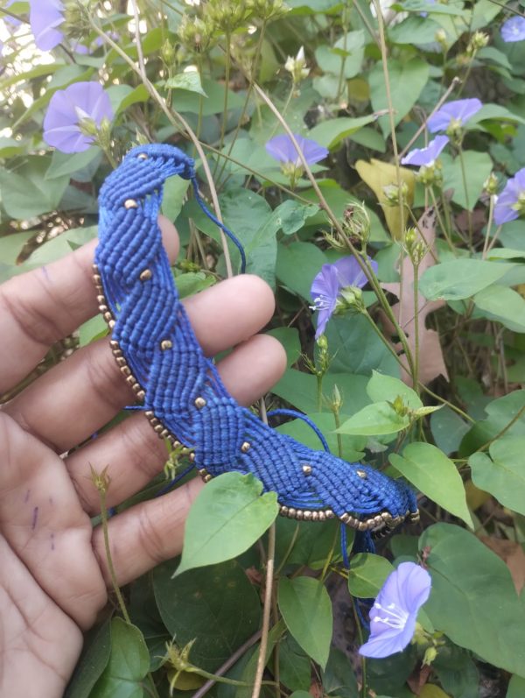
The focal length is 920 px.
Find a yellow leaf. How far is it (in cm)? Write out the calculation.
Location: (384, 179)
Edges: (374, 158), (404, 228)
Apparent size = √((404 - 374)² + (228 - 158)²) = 76 px
Real size ≈ 2.7 cm
Depth = focal length × real size / apparent size = 920 × 2.7 / 76 = 32.7 cm
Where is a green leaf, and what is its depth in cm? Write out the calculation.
Location: (208, 609)
Edges: (156, 567), (245, 639)
Apparent size = √((245 - 156)² + (639 - 567)²) = 114 px
Real size ≈ 3.4 cm
Depth = focal length × real size / apparent size = 920 × 3.4 / 114 = 27.4 cm
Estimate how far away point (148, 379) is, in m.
0.257
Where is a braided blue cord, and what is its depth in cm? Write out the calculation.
Location: (197, 376)
Edges: (102, 186), (365, 544)
Apparent size = √((365 - 102)² + (544 - 186)²) = 444 px
Real size ≈ 12.2 cm
Depth = focal length × real size / apparent size = 920 × 12.2 / 444 = 25.3 cm
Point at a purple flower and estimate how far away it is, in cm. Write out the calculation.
Location: (396, 610)
Edges: (375, 656), (418, 565)
Apparent size = √((418 - 375)² + (656 - 565)²) = 101 px
Real size ≈ 2.5 cm
Depth = focal length × real size / apparent size = 920 × 2.5 / 101 = 22.8 cm
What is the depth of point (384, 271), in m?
0.318
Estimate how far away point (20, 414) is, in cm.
27.9
